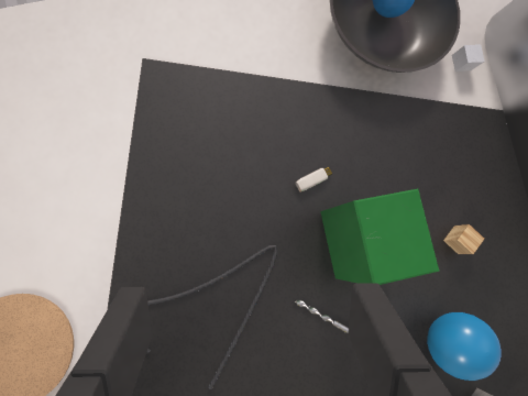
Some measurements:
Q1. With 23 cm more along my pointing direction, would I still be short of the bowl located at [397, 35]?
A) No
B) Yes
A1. B) Yes

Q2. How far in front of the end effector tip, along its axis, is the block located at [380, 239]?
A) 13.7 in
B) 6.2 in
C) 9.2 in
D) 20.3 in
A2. B) 6.2 in

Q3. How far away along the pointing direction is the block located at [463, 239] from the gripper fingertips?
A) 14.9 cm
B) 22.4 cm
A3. B) 22.4 cm

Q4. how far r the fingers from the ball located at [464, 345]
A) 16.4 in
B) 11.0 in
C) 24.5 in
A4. B) 11.0 in

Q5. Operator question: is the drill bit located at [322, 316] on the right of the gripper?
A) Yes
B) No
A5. A) Yes

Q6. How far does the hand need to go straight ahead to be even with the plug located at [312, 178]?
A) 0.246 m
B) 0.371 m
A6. A) 0.246 m

